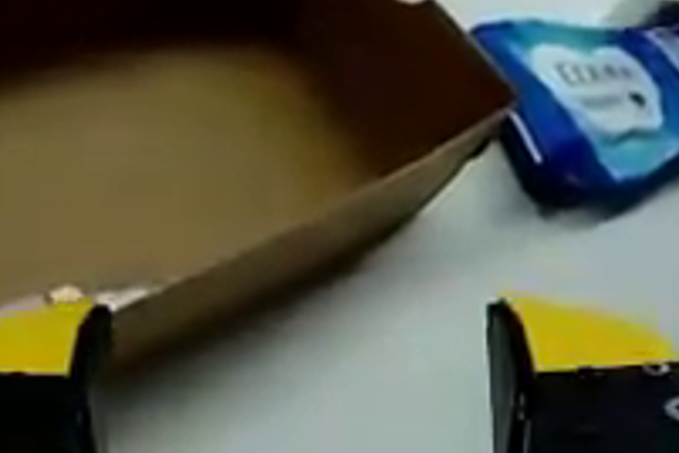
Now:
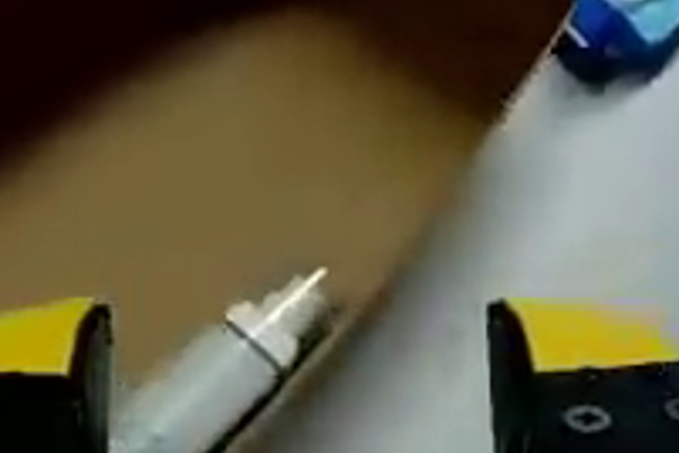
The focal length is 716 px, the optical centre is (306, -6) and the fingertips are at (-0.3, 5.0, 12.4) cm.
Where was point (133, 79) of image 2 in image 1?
[83, 68]
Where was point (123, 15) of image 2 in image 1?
[84, 3]
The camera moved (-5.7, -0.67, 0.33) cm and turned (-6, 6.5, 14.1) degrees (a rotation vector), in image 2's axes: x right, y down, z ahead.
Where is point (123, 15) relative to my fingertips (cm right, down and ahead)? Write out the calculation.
In image 1: (84, 3)
Lens distortion: small
With the camera's turn undone = (84, 3) rotated by (6, -6.5, -14.1) degrees = (-8, -6)
Parallax in x = -8 − 123 = -131 px
Pixels from centre = -8 − 306 = -314 px
Depth = (focal length × move right − pixels from centre × move ahead) ÷ parallax = (716 × (-5.7) − (-314) × 0.33) ÷ (-131) = (-4081.2 − (-103.62)) ÷ (-131) = -3977.58 ÷ (-131) = 30.4 cm
Right of the camera ≈ -8.0 cm
Down from the camera ≈ 0.9 cm
From the fingertips = (right, down, depth) − fingertips = (-8.0, 0.9, 30.4) − (-0.3, 5.0, 12.4) = (-7.7, -4.1, 18.0) cm
Between the fingers? no
